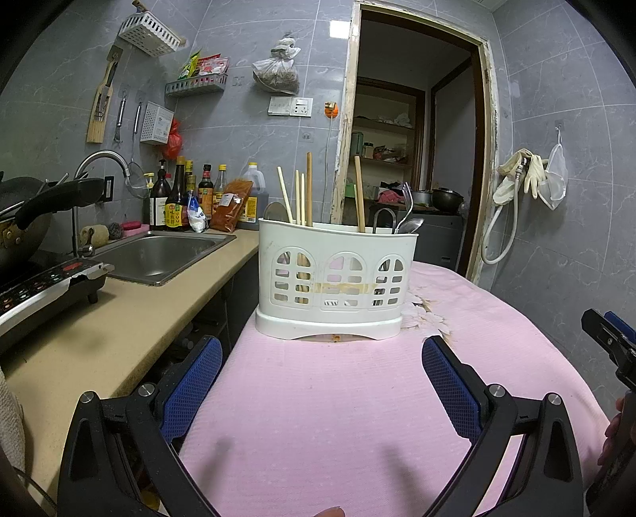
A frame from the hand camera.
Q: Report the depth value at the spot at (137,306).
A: 27.0 cm
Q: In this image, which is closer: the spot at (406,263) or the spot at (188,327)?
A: The spot at (406,263)
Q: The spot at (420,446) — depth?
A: 13.4 cm
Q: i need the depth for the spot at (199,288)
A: 35.9 cm
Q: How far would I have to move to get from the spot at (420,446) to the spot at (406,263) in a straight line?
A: 19.7 cm
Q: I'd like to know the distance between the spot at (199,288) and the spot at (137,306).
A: 11.0 cm
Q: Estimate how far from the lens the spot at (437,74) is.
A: 147.9 cm
